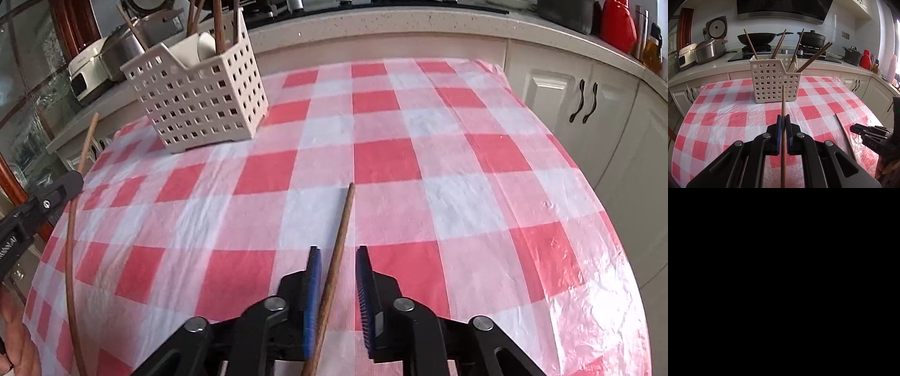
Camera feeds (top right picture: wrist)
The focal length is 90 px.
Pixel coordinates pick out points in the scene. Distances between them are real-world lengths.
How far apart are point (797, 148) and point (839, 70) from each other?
65.7 cm

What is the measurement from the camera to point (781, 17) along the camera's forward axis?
27.07 inches

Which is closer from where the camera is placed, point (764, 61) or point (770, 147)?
point (770, 147)

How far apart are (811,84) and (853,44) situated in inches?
55.37

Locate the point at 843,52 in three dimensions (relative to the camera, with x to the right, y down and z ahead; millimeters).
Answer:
(927, -654, 1084)

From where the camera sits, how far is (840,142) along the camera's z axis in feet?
0.60

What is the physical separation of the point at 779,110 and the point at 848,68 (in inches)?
24.04

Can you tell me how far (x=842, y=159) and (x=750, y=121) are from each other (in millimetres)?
238

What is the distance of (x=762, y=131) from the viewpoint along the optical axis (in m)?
0.21

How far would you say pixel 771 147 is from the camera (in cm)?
6.1

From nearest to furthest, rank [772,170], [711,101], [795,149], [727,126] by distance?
[795,149] < [772,170] < [727,126] < [711,101]

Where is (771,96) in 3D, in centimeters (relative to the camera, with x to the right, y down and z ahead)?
(-4.0, 0.9, 29.3)

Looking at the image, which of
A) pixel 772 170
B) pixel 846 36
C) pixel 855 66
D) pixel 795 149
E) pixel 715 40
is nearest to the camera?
pixel 795 149

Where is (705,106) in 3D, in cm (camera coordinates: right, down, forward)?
(-31.0, 4.6, 26.2)

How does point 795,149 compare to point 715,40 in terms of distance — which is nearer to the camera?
point 795,149

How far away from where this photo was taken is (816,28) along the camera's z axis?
0.85 m

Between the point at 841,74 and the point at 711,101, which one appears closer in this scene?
the point at 711,101

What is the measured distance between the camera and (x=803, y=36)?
60.8cm

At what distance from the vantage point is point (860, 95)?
2.640 feet

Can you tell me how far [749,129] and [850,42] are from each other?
1675 millimetres

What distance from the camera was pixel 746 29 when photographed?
2.398ft

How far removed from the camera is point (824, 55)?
682 millimetres

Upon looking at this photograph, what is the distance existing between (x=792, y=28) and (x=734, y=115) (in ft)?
3.30
